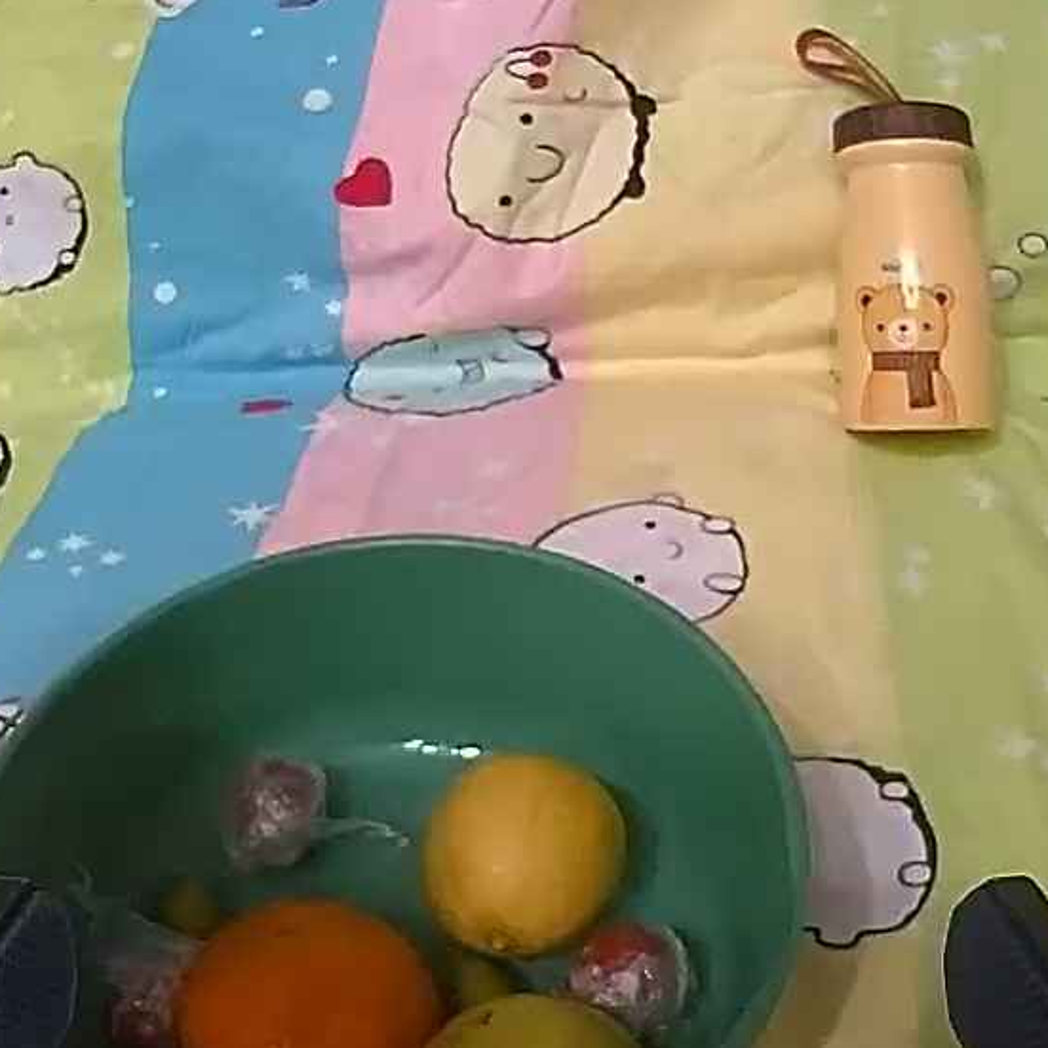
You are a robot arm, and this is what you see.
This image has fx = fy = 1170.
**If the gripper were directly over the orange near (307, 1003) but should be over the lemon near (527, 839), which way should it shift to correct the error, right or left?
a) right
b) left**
a

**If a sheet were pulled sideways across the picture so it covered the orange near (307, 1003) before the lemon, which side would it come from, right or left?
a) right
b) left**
b

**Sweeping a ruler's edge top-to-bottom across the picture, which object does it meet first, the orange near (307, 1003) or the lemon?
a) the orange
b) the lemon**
b

